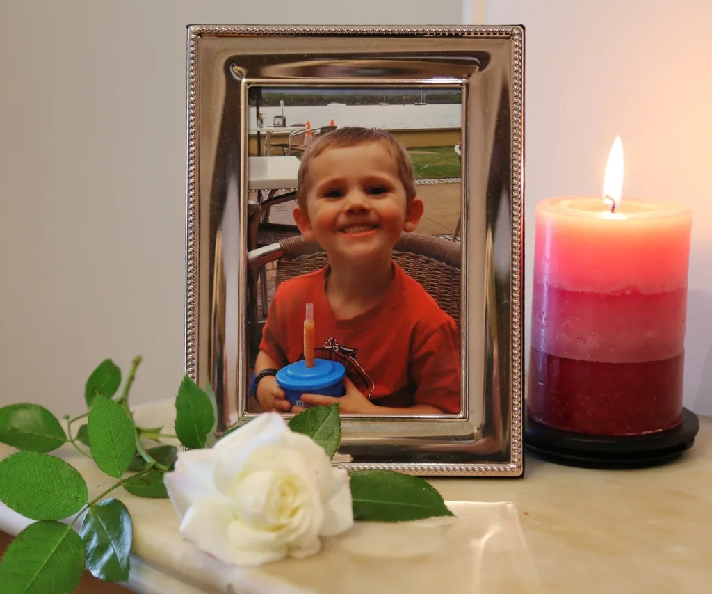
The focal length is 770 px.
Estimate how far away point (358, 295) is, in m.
0.48
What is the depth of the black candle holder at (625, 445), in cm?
49.5
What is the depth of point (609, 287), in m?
0.49
